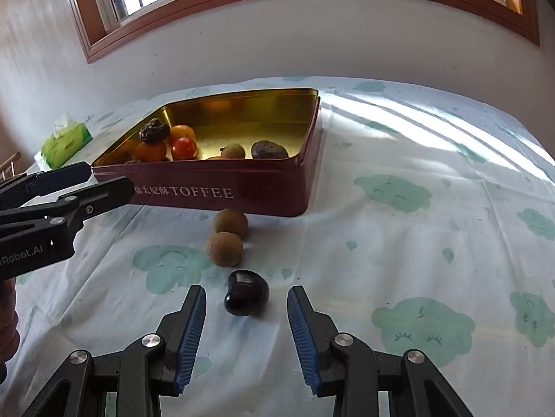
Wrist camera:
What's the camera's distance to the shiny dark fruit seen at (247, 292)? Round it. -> The depth is 13cm.
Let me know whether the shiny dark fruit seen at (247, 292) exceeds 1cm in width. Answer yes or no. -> Yes.
